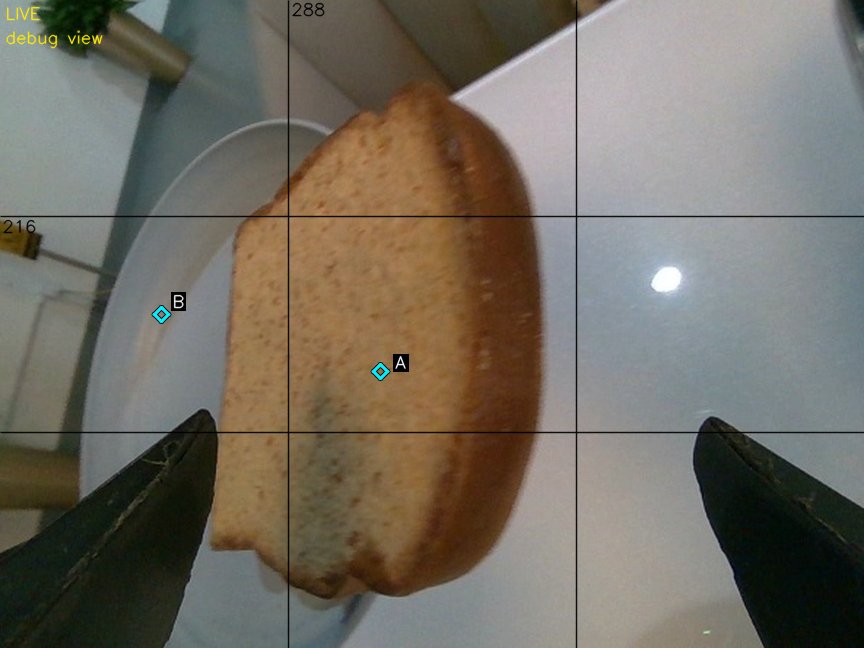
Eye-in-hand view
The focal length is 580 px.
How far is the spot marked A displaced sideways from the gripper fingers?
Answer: 1.4 centimeters to the left.
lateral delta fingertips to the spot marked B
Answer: 12.9 centimeters to the left.
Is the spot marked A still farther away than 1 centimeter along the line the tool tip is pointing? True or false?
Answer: True.
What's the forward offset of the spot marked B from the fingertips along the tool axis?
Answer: 16.8 centimeters.
